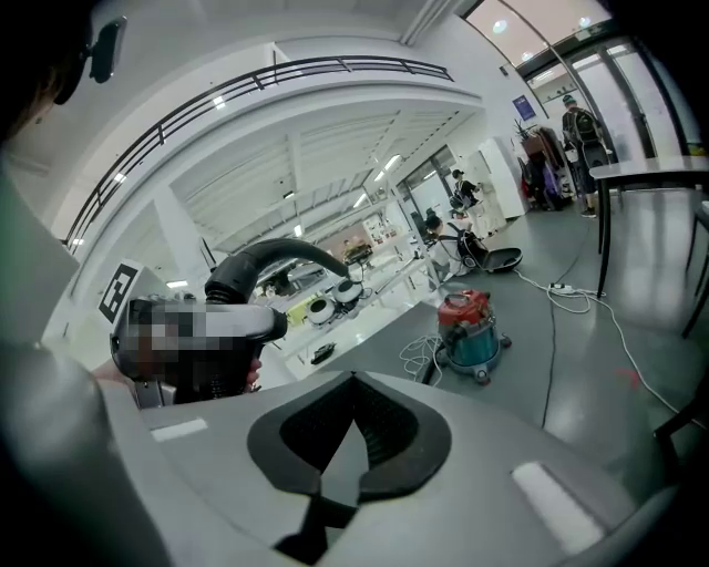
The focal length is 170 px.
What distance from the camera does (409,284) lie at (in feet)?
8.154

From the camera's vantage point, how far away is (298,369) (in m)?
2.016

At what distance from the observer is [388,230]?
72.11 inches

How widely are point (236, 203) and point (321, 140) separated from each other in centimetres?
176.7

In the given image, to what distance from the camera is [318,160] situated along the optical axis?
8.454ft

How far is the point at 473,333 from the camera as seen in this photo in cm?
66.0

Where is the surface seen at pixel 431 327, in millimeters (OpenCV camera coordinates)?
(664, 337, 1348)

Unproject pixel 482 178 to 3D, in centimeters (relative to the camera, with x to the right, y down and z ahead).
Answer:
(284.2, -242.4, 278.6)

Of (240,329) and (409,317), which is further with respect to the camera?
(409,317)

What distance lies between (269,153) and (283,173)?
2.040 feet

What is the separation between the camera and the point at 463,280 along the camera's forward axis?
1.698 meters

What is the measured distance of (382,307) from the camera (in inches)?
101.39

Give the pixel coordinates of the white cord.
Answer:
(420, 356)

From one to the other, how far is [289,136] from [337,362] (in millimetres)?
2655

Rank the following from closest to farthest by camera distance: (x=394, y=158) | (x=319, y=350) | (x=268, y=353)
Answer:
(x=268, y=353) < (x=319, y=350) < (x=394, y=158)

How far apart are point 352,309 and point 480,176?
13.333 ft

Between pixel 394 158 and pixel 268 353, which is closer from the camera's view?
pixel 268 353

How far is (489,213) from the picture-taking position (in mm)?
3076
